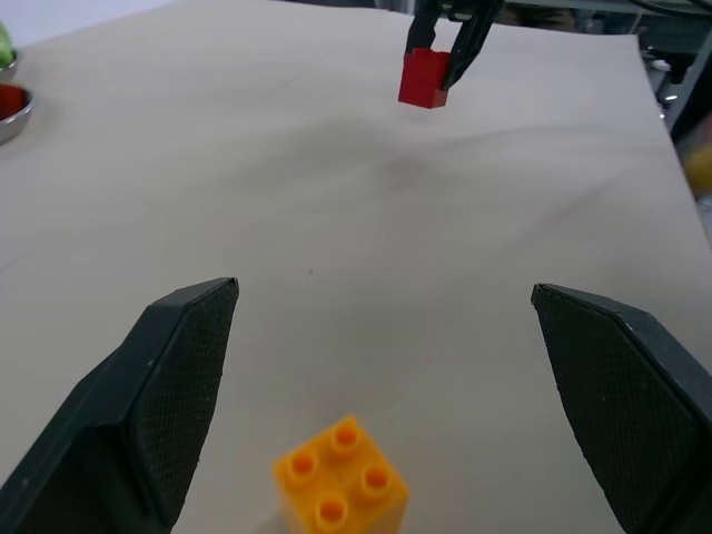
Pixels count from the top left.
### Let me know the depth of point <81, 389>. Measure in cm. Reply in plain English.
The estimated depth of point <81, 389> from the camera is 6.1 cm.

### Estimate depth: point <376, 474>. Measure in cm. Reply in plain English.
The distance between the lens and point <376, 474> is 13.0 cm.

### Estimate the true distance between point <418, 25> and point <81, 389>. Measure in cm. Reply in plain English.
The 3D distance between point <418, 25> and point <81, 389> comes to 32.7 cm.

